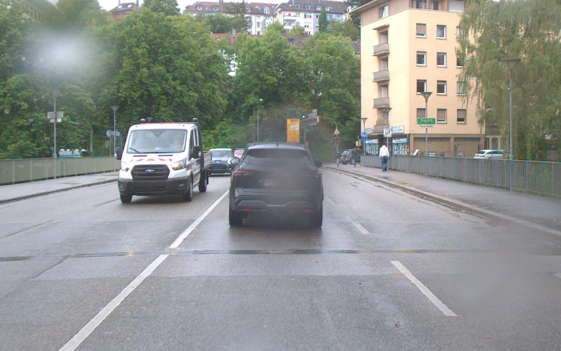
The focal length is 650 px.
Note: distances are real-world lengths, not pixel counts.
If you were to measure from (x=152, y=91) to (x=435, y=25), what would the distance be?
30.4 m

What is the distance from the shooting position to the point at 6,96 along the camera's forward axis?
53.4 m

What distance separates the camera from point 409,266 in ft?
28.8

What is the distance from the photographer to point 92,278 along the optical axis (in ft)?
26.2

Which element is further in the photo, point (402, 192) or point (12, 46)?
point (12, 46)

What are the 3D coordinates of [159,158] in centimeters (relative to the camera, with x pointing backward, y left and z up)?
(-1844, 340, 45)

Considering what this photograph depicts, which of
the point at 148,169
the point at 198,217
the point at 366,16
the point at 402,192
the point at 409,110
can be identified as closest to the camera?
the point at 198,217

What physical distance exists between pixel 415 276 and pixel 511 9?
50.8 m

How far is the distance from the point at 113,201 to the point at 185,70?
49331 millimetres

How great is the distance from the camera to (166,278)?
7.89 metres

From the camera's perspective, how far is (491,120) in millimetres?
58526

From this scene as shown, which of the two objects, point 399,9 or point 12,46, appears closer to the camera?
point 12,46

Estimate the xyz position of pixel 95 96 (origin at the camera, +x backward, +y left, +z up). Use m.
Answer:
(-66.03, 18.58, 7.59)

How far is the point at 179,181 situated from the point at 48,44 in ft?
137

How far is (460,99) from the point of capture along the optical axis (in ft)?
231

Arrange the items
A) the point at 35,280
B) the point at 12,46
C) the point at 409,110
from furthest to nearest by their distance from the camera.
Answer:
1. the point at 409,110
2. the point at 12,46
3. the point at 35,280

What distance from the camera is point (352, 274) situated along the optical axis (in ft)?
26.8

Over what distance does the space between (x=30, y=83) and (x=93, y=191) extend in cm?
3221

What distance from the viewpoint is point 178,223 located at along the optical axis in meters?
13.1

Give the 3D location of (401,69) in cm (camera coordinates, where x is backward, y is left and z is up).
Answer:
(-6945, -1297, 1081)

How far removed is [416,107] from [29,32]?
38284mm

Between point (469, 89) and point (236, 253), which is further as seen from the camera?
point (469, 89)

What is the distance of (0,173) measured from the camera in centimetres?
2633
